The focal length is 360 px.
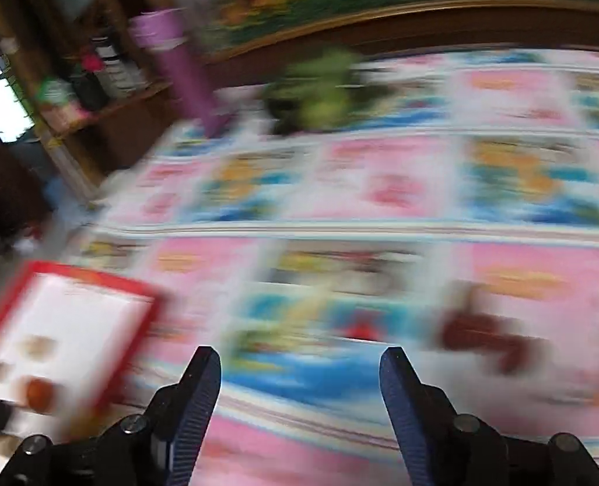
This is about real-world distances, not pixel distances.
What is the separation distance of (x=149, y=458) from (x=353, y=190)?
26.7 centimetres

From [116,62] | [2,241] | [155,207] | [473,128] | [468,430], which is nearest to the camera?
[468,430]

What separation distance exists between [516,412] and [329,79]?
1.139 ft

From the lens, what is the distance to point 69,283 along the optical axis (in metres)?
0.346

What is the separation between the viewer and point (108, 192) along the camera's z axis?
5.622 feet

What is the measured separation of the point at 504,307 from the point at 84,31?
86.72 inches

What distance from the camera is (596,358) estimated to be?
0.443 feet

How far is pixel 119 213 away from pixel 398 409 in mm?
441

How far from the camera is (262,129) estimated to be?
0.467 meters

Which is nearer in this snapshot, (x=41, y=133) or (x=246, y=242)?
(x=246, y=242)

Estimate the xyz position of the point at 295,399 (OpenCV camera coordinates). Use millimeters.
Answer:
(-2, 87, 187)

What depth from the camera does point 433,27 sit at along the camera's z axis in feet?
3.011

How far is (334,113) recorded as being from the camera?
0.369m

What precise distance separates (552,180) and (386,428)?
0.735 ft

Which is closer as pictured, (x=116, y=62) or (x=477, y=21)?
(x=477, y=21)

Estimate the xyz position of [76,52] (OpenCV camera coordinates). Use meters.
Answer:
(-1.298, -1.139, 1.589)

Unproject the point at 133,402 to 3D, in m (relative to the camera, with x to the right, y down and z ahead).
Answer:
(-0.120, 0.113, 0.219)

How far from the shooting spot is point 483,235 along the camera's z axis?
0.220 metres

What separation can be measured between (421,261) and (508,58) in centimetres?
35.5

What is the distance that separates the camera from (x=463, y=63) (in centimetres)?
39.8

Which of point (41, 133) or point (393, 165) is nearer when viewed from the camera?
point (393, 165)

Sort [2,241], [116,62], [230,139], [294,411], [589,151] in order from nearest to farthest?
[294,411]
[589,151]
[230,139]
[116,62]
[2,241]

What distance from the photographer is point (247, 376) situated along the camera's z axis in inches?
8.19
